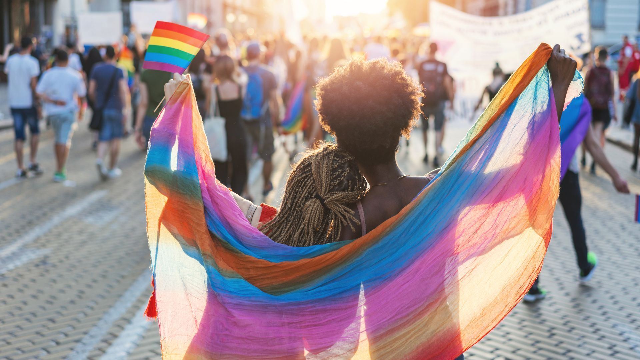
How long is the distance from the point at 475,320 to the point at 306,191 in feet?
2.61

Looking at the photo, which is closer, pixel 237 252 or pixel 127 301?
pixel 237 252

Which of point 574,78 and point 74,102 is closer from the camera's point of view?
point 574,78

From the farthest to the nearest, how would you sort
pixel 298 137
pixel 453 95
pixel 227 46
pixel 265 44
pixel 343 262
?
1. pixel 265 44
2. pixel 298 137
3. pixel 453 95
4. pixel 227 46
5. pixel 343 262

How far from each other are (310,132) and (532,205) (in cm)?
953

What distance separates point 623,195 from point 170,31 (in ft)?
27.5

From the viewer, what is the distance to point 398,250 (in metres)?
2.73

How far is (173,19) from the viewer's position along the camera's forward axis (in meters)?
25.5

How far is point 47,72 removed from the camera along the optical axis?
11195 mm

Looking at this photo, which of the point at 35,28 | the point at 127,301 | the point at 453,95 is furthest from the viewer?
the point at 35,28

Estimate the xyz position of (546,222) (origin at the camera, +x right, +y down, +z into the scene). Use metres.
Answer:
(0.86, 0.16, 2.83)

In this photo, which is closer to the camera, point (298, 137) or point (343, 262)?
point (343, 262)

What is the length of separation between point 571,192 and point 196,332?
13.4ft

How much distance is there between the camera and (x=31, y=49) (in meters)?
11.9

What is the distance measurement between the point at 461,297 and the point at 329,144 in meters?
0.75

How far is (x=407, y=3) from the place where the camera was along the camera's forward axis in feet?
217

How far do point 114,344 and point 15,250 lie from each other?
2.90 metres

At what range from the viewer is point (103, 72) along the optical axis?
37.7 feet

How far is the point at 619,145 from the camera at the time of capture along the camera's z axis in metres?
16.3

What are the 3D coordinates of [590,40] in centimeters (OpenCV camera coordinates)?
(353, -183, 975)

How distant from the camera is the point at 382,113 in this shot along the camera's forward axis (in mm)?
2699

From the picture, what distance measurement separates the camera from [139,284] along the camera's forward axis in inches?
249

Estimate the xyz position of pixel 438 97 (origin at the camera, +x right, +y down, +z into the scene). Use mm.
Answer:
(1997, -1389, 12602)
